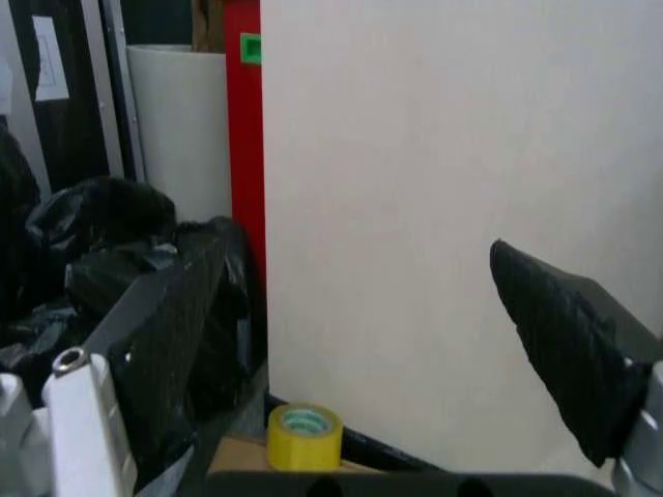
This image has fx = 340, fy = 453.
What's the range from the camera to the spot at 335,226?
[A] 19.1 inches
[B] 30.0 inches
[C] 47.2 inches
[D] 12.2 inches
A
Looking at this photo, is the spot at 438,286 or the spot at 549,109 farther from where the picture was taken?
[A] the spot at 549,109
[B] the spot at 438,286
B
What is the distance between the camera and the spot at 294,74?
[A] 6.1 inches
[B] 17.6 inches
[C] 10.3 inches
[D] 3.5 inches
B
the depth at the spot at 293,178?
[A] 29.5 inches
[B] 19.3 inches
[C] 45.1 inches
B
